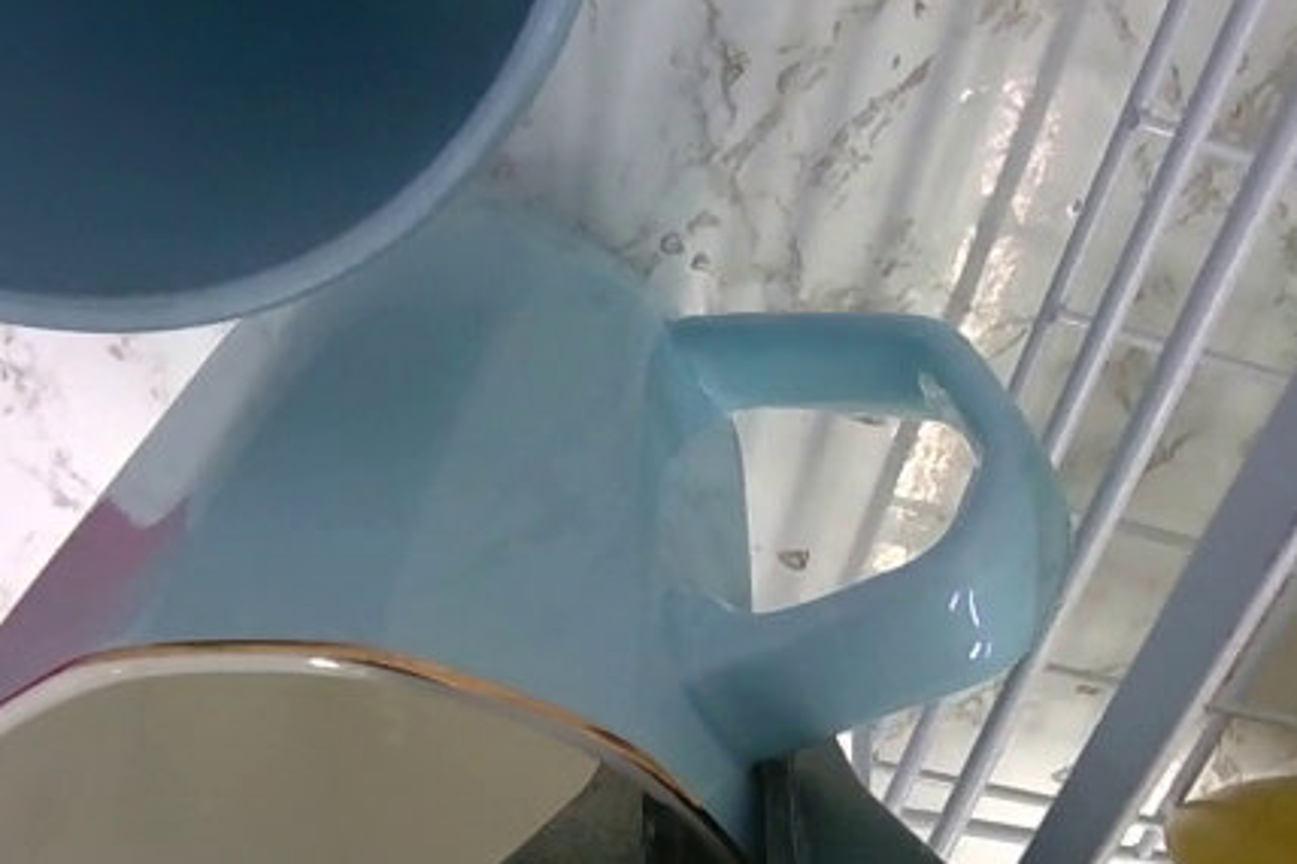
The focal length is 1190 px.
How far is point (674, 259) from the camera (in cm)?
19.4
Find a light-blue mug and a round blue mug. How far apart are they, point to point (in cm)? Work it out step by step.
Light-blue mug: at (413, 571), depth ≈ 10.1 cm
Round blue mug: at (77, 77), depth ≈ 11.2 cm
Offset in the image plane ≈ 5.8 cm
Depth offset = 11.2 - 10.1 = 1.1 cm
Distance = √(offset in the image plane² + depth offset²) = √(5.8² + 1.1²) = 5.9 cm
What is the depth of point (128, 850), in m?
0.13
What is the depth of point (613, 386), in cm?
13.9
